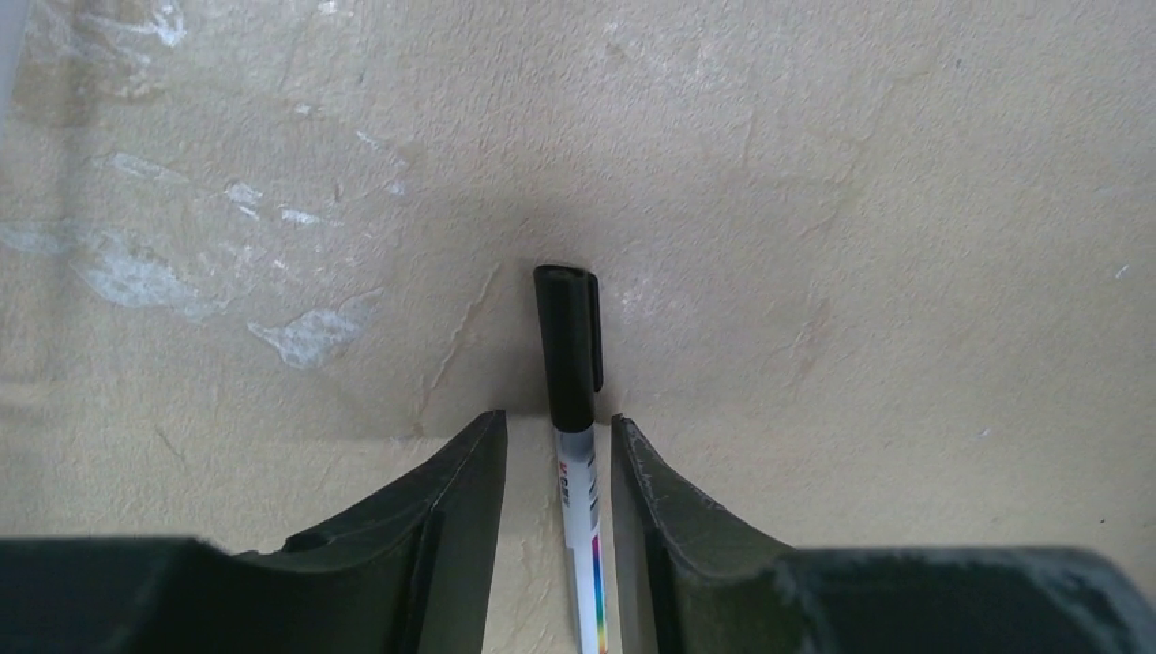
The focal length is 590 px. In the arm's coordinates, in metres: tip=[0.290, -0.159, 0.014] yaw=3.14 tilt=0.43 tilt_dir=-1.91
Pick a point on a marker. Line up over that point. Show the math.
Marker: pixel (563, 285)
Spot straight below the gripper: (555, 426)
Gap right in the image ≈ 0.002 m
Gap up in the image ≈ 0.040 m
Image right, in the arm's axes = (cos(yaw), sin(yaw)) = (cos(3.14), sin(3.14)) = (-1.000, 0.002)
Image up, in the arm's axes = (-sin(yaw), cos(yaw)) = (-0.002, -1.000)
Move = gap right × image right + gap up × image up = 0.002 × (-1.000, 0.002) + 0.040 × (-0.002, -1.000) = (-0.002, -0.040) m
Goal = tip + move = (0.290, -0.159) + (-0.002, -0.040) = (0.288, -0.199) m
Length of the move = √((-0.002)² + (-0.040)²) = 0.040 m
Lined up before the move (within 0.02 m)? 0.040 ≥ 0.02, so no
